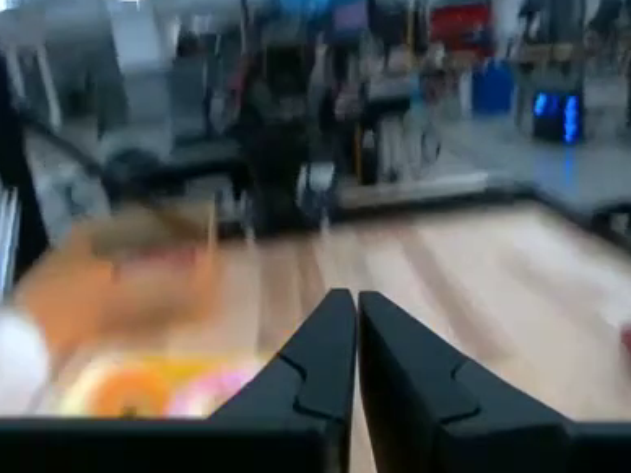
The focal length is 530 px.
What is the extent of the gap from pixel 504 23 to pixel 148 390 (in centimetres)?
424.7

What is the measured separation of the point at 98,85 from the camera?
3223 millimetres

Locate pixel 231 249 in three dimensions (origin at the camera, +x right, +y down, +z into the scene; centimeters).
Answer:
(-11.4, 1.7, 71.5)

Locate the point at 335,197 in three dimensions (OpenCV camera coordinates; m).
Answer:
(0.031, -0.060, 0.809)

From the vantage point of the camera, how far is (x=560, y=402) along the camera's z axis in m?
0.373

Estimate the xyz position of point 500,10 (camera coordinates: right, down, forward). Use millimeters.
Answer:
(1376, -1687, 3886)

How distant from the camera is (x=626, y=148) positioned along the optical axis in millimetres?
3478

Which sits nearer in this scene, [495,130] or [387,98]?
[387,98]

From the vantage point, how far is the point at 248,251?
0.703 metres

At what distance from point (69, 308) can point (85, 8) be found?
3173 millimetres

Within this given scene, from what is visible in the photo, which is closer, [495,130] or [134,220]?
[134,220]

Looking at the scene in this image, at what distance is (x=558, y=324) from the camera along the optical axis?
0.465m

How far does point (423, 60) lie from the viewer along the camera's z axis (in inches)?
161.95

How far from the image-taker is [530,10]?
381.8 cm

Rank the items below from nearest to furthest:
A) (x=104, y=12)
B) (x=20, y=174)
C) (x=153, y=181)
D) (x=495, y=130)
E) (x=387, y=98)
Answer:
(x=20, y=174) → (x=153, y=181) → (x=387, y=98) → (x=104, y=12) → (x=495, y=130)

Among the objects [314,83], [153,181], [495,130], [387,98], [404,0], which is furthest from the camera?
[495,130]

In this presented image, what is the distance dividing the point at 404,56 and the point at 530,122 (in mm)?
1089

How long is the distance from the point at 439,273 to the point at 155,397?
35.3 centimetres

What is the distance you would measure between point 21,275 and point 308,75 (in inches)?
17.83

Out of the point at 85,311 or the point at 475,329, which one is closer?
the point at 475,329

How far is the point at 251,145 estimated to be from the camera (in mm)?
724

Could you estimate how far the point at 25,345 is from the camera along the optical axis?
0.526 m

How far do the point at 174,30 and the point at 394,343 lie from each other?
11.304ft
